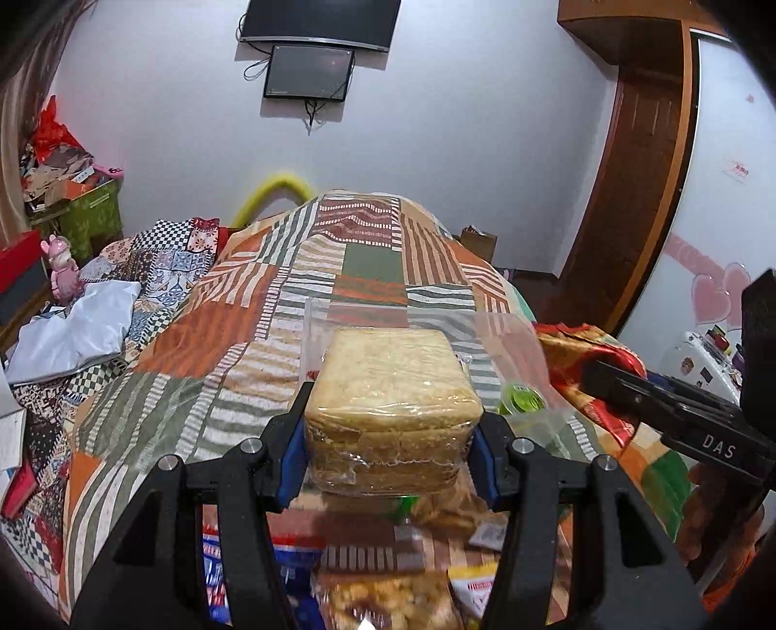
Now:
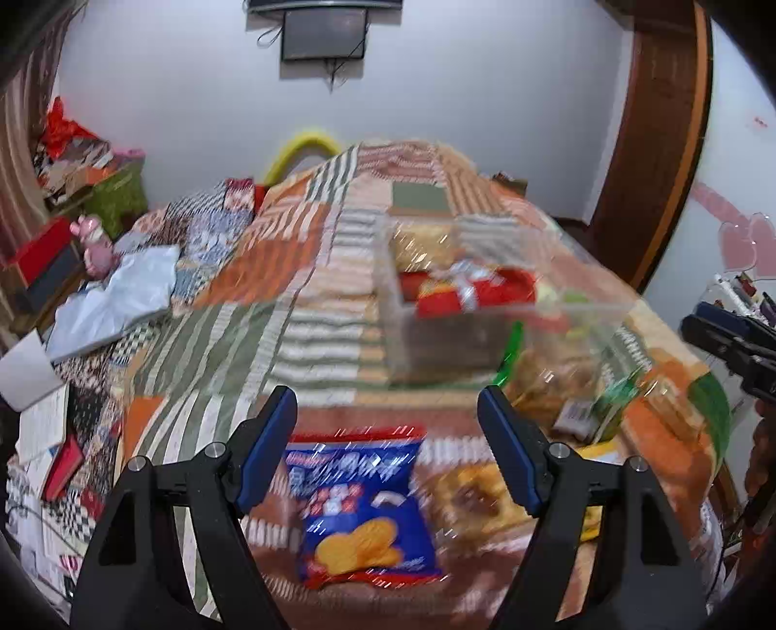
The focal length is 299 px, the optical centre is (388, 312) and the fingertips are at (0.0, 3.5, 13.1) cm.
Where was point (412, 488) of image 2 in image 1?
[314, 589]
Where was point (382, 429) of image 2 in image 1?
[284, 535]
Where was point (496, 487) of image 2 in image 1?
[391, 603]
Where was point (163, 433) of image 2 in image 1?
[98, 498]
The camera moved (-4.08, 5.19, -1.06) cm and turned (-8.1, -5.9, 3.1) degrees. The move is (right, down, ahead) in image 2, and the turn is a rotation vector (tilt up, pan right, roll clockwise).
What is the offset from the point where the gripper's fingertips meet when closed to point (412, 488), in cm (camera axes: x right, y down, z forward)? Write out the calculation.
In image 1: (314, 589)
Lens distortion: too large to triangulate
Depth: about 16.7 cm
Right of the camera: about 1.5 cm
Down from the camera: about 11.3 cm
Offset = (right, down, depth) - fingertips = (1.5, 11.3, 16.7) - (0.0, 3.5, 13.1) = (1.5, 7.8, 3.6) cm
Would the fingertips close on that exact spot? no
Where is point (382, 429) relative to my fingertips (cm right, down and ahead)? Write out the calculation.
In image 1: (284, 535)
Lens distortion: too large to triangulate
Depth: about 18.5 cm
Right of the camera: about -0.4 cm
Down from the camera: about 7.7 cm
Offset = (right, down, depth) - fingertips = (-0.4, 7.7, 18.5) - (0.0, 3.5, 13.1) = (-0.4, 4.2, 5.4) cm
Would the fingertips close on that exact spot? no
